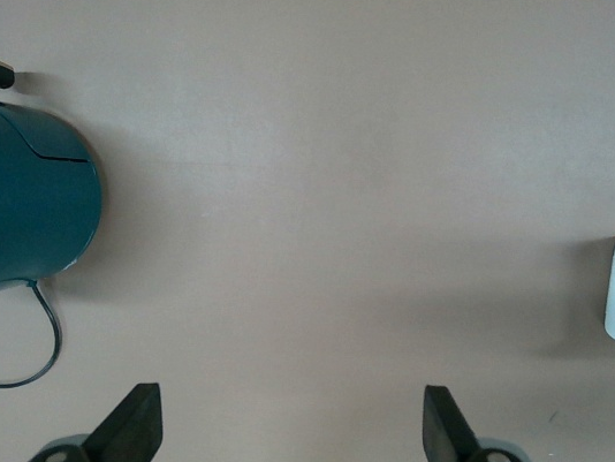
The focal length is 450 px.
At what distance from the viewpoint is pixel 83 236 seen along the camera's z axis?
0.591 metres

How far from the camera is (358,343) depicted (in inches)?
24.38

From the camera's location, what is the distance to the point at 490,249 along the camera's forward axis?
0.598 metres

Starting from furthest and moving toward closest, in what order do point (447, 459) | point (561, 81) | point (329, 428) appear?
point (329, 428)
point (561, 81)
point (447, 459)

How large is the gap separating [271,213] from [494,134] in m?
0.315

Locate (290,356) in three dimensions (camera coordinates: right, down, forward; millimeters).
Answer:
(-23, 177, 626)

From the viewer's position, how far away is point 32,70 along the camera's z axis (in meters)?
0.609

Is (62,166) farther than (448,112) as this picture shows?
No

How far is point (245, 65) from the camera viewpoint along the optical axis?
59.3 cm

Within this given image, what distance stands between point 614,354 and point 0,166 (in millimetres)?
778

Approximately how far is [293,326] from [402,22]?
1.408 feet

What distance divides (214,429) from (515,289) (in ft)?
1.544

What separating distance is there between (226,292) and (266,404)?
0.174 meters

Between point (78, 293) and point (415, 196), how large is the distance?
0.487 m

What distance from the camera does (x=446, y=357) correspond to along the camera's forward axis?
61.4cm

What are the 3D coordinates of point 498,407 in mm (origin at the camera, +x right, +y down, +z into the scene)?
(272, 251, 617)

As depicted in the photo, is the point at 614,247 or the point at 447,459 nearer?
the point at 447,459

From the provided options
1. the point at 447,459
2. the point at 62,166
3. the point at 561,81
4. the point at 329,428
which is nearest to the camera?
the point at 447,459

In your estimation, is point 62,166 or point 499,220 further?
point 499,220

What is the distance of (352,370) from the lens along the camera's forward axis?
62.3 cm

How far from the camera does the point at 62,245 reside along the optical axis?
551mm

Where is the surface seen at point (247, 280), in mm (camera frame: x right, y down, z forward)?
(-83, 69, 619)

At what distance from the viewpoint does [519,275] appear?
1.964 feet
